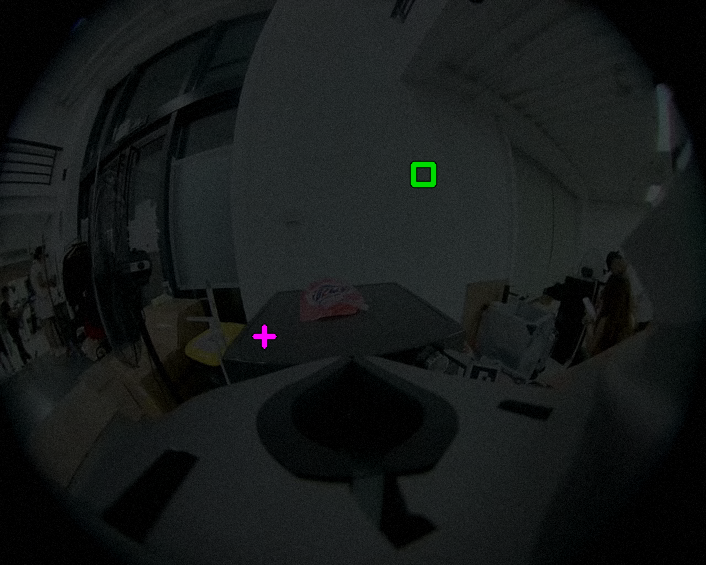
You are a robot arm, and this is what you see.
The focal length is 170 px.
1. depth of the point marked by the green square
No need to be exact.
Roughly 0.99 m
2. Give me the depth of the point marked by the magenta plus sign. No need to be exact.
Roughly 0.40 m
